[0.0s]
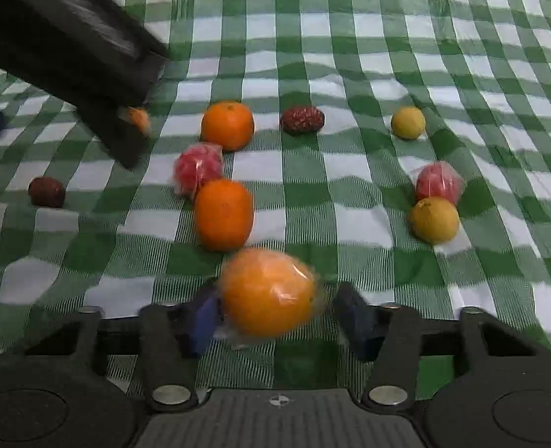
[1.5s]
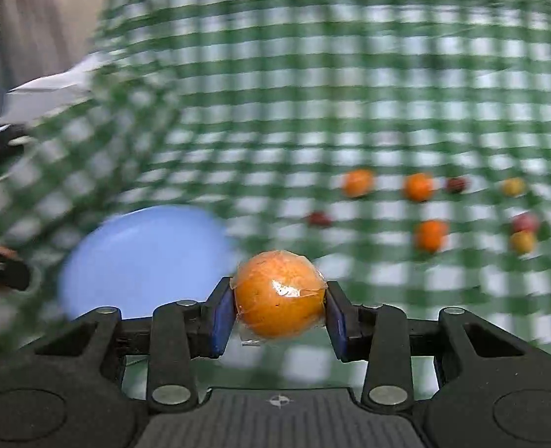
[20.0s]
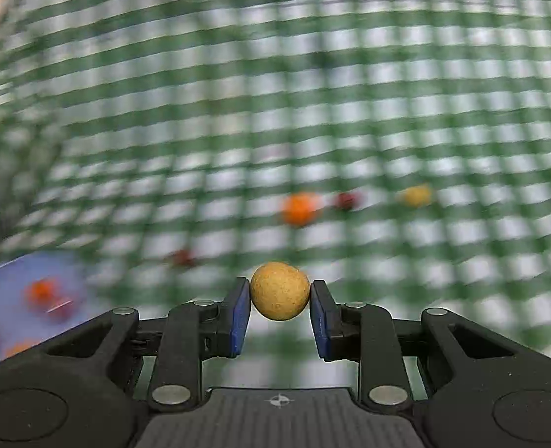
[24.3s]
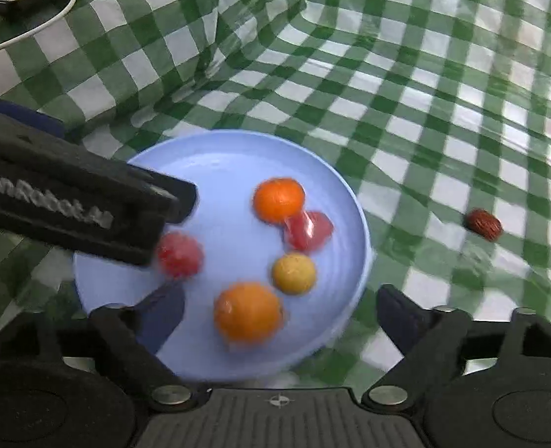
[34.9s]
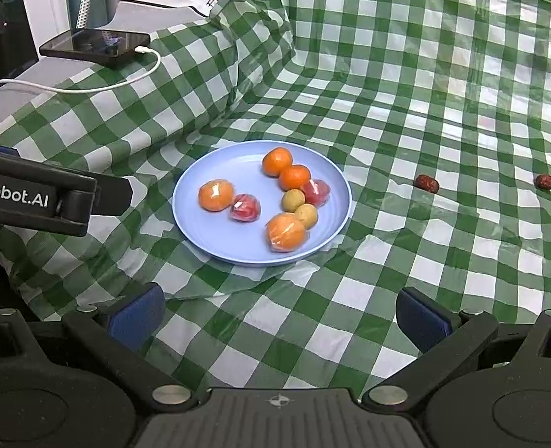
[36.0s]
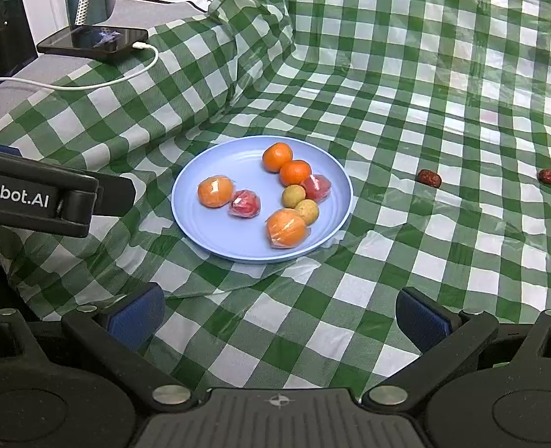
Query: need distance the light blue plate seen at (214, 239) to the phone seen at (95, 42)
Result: 11.5 inches
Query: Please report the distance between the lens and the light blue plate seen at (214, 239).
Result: 14.9 inches
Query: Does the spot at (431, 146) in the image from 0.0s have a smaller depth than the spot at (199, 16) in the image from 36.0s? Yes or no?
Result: yes
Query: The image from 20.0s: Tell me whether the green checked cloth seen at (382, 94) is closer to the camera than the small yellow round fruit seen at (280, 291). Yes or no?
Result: no
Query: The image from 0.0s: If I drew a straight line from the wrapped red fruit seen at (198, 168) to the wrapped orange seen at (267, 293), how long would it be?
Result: 3.9 inches
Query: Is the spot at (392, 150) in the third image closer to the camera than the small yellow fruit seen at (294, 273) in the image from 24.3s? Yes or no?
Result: no
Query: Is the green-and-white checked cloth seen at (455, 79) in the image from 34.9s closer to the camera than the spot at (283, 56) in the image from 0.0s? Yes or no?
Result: no
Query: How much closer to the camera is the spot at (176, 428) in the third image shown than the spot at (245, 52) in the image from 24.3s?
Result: 14.2 inches
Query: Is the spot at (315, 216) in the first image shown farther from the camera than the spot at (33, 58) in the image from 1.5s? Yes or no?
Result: no
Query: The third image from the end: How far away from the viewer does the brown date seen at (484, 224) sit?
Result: 10.4 inches
